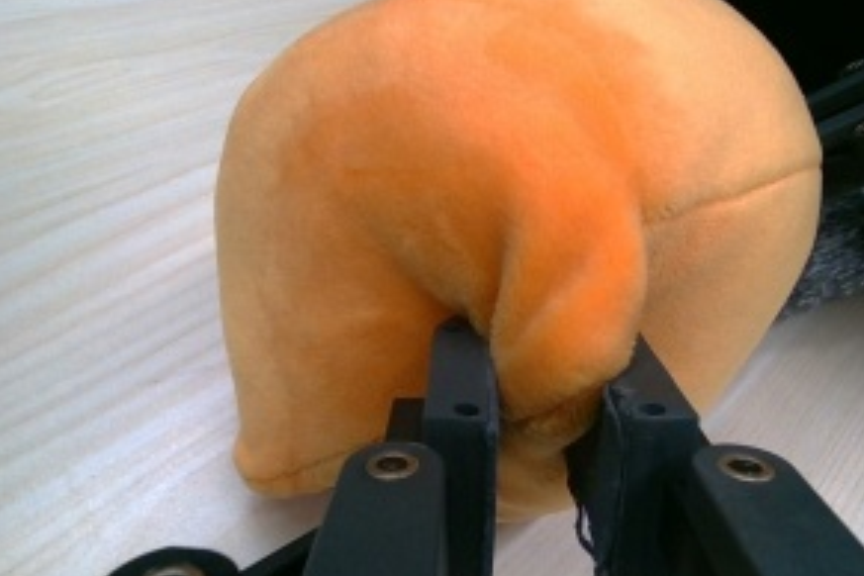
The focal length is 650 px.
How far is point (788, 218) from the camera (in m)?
0.111
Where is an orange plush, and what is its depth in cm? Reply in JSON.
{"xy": [515, 170], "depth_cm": 9.2}
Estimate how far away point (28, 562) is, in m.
0.135
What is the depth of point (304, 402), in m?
0.115
